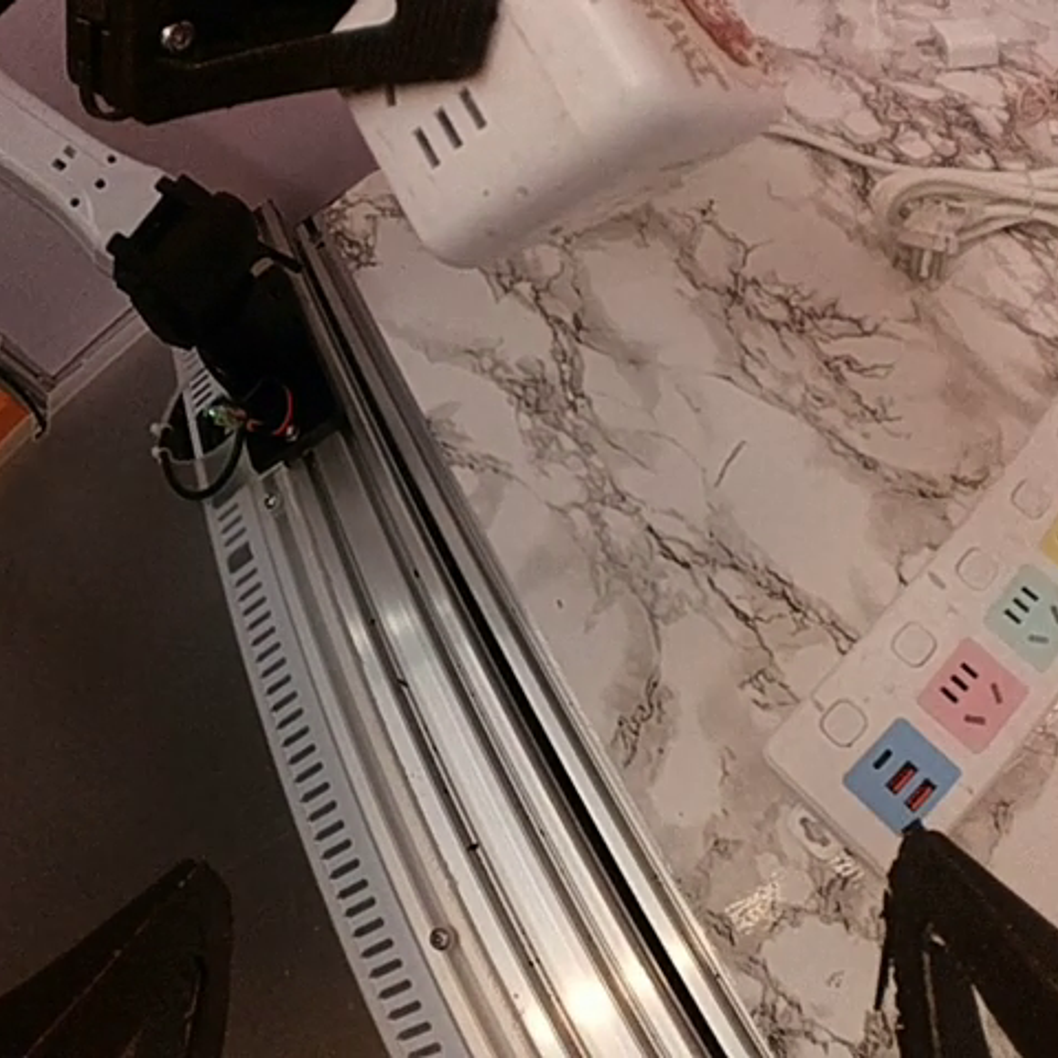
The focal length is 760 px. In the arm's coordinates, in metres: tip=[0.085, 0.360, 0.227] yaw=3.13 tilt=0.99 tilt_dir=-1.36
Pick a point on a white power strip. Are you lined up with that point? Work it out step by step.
White power strip: pixel (933, 704)
Where the gripper would land, going straight down: (719, 899)
Offset right in the picture ≈ 0.091 m
Offset up in the picture ≈ 0.062 m
Picture right, in the arm's axes = (cos(yaw), sin(yaw)) = (cos(3.13), sin(3.13)) = (-1.000, 0.012)
Picture up, in the arm's axes = (-sin(yaw), cos(yaw)) = (-0.012, -1.000)
Move = offset right × picture right + offset up × picture up = 0.091 × (-1.000, 0.012) + 0.062 × (-0.012, -1.000) = (-0.092, -0.061) m
Goal = tip + move = (0.085, 0.360) + (-0.092, -0.061) = (-0.007, 0.299) m
Length of the move = √((-0.092)² + (-0.061)²) = 0.110 m
Lined up (within 0.02 m)? 0.110 ≥ 0.02, so no
